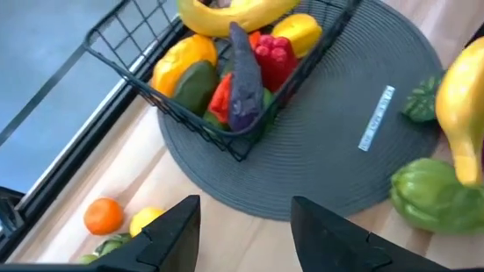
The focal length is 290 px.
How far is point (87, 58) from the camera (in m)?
1.722
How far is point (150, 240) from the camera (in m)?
0.069
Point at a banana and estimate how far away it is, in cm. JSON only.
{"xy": [253, 13], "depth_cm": 36.8}
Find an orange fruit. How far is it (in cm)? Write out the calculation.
Pixel: (104, 211)
Edges: (84, 216), (123, 216)
Apparent size = 123 - 84 = 39 px
Actual size ≈ 4.3 cm
Depth = focal length * actual size / apparent size = 290 * 4.3 / 39 = 32.0 cm
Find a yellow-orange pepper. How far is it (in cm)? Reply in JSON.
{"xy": [194, 49], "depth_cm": 36.8}
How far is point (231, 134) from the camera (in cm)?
22.5
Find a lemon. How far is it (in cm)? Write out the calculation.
Pixel: (140, 218)
Edges: (129, 230), (156, 208)
Apparent size = sqrt((156 - 129)^2 + (230 - 208)^2) = 35 px
Actual size ≈ 3.7 cm
Depth = focal length * actual size / apparent size = 290 * 3.7 / 35 = 30.7 cm
